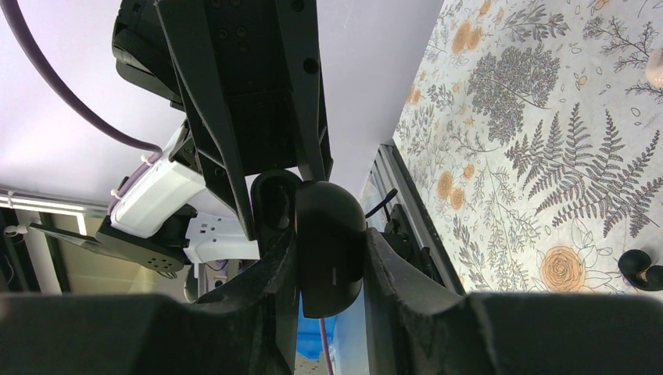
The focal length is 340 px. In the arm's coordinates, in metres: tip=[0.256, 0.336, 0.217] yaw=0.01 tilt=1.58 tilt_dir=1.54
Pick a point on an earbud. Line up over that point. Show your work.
Earbud: at (643, 273)
Going straight down, the gripper lands at: (332, 232)
Error right in the picture ~ -0.018 m (measured parallel to the ground, though from here the point appears right of the landing spot)
Error up in the picture ~ 0.017 m (measured parallel to the ground, though from here the point appears below the landing spot)
Picture right, in the arm's axes = (cos(yaw), sin(yaw)) = (cos(0.01), sin(0.01)) = (1.000, 0.010)
Picture up, in the arm's axes = (-sin(yaw), cos(yaw)) = (-0.010, 1.000)
Move = error right * picture right + error up * picture up = -0.018 * (1.000, 0.010) + 0.017 * (-0.010, 1.000) = (-0.018, 0.017) m
Target = tip + move = (0.256, 0.336) + (-0.018, 0.017) = (0.238, 0.353) m
Distance to move = sqrt((-0.018)**2 + 0.017**2) = 0.025 m
Already lined up (within 0.02 m)? 0.025 >= 0.02, so no
